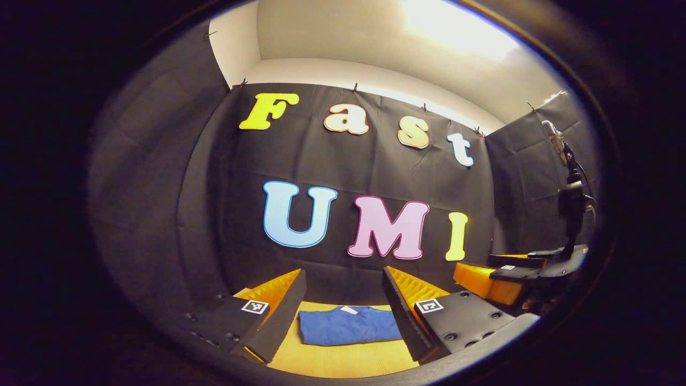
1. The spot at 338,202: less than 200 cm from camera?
yep
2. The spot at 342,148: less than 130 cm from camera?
yep
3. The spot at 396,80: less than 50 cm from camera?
nope
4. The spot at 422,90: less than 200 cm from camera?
yep
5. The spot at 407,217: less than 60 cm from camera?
nope
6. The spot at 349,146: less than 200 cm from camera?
yep
